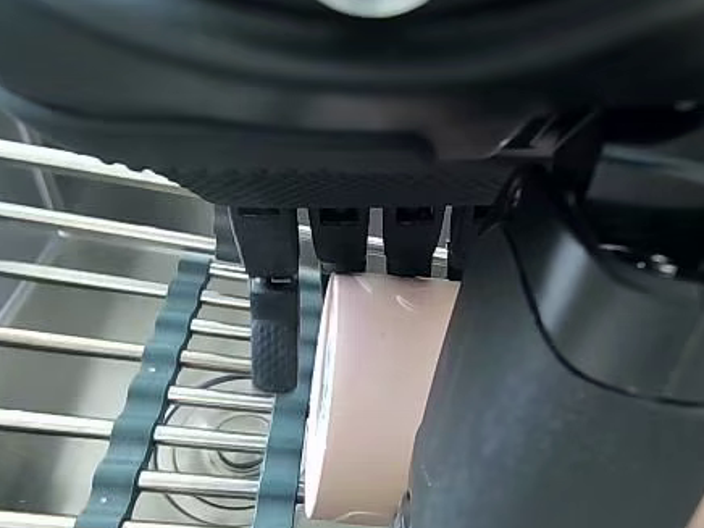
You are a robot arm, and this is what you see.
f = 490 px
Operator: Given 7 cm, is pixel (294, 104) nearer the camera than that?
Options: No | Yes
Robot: Yes
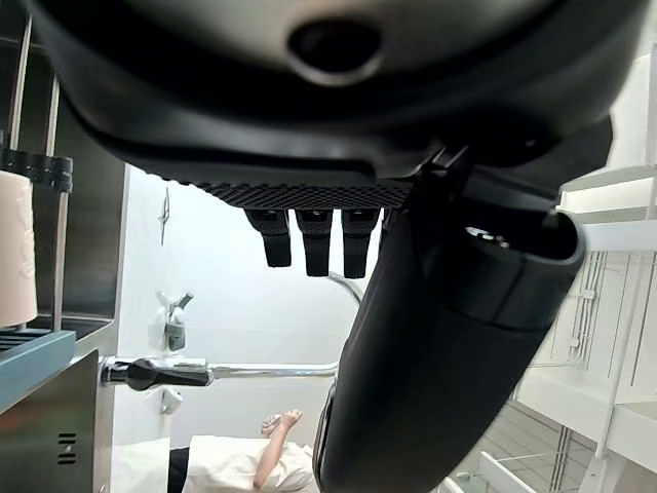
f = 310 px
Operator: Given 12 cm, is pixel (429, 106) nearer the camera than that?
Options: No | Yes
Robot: Yes
